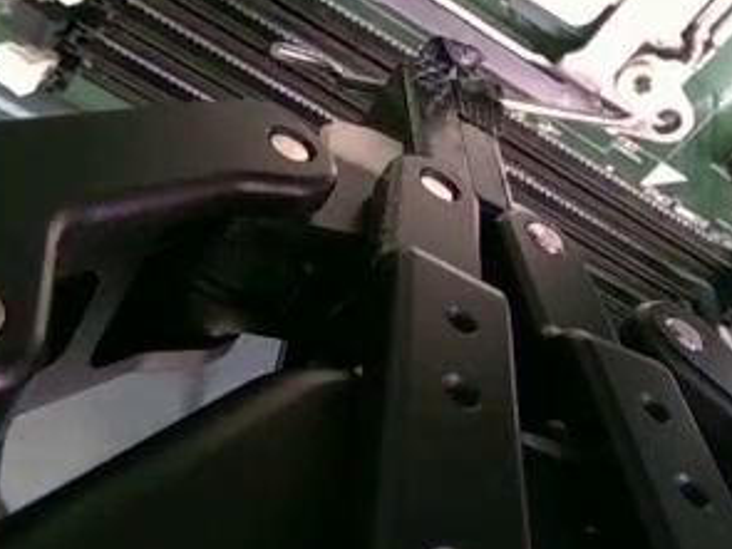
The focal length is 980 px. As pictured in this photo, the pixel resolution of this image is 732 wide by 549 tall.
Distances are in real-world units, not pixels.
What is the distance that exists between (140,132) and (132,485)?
42mm

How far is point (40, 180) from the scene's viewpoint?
8.7cm

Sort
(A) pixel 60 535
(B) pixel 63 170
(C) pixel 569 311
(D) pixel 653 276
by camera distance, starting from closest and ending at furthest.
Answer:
(A) pixel 60 535
(B) pixel 63 170
(C) pixel 569 311
(D) pixel 653 276

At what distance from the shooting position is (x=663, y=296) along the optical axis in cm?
20.7

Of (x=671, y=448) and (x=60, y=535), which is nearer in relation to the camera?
(x=60, y=535)

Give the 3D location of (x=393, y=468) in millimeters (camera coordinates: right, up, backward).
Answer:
(2, -14, -73)

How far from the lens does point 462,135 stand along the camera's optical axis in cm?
14.1

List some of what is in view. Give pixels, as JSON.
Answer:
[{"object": "thin wire locking lever", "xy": [316, 55]}]

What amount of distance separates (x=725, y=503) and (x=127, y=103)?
0.136 metres

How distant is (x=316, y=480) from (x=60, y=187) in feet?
0.113

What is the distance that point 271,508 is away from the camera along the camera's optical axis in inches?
2.96

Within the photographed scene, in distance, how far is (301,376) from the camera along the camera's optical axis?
9.0cm

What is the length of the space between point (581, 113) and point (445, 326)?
102mm

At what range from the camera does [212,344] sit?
0.358 feet

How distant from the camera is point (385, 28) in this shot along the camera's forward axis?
174mm

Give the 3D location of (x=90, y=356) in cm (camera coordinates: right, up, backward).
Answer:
(-2.8, -0.8, -9.9)

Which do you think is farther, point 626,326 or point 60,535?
point 626,326

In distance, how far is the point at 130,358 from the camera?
10.4 centimetres
